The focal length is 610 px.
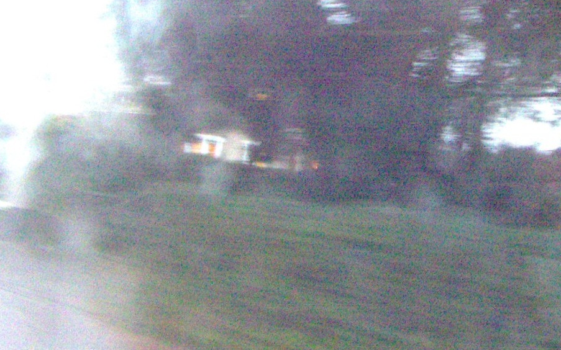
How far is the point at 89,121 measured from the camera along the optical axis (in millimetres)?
13807

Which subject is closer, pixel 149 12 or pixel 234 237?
pixel 149 12

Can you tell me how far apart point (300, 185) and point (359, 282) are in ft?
5.68

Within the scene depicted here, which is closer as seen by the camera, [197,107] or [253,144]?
[197,107]

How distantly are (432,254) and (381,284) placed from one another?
1.26ft

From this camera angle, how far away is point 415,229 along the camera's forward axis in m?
3.98

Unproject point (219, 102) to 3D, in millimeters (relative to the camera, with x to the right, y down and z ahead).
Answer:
(-893, -1056, 9523)

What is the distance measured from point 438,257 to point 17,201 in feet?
28.2

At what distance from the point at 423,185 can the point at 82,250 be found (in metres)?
7.39

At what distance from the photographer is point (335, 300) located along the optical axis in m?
4.22

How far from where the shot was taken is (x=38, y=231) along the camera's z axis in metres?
10.9

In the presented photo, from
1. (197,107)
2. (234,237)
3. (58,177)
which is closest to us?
(234,237)

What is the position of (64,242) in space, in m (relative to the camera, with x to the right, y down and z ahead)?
(-3.56, 1.10, 10.72)

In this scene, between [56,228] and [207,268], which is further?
[56,228]

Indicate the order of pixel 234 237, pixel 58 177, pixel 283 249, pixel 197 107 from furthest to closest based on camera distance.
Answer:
pixel 58 177 > pixel 197 107 > pixel 234 237 > pixel 283 249

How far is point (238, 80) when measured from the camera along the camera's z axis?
968 centimetres

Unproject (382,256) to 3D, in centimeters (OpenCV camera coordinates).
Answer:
(69, 53, 406)

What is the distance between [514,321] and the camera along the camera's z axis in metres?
3.54

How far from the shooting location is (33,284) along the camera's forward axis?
7.51m

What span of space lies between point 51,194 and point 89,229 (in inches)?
32.2

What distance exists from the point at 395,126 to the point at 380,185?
1.63 ft

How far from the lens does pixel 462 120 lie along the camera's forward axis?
605cm

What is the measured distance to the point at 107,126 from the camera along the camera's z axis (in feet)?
45.6
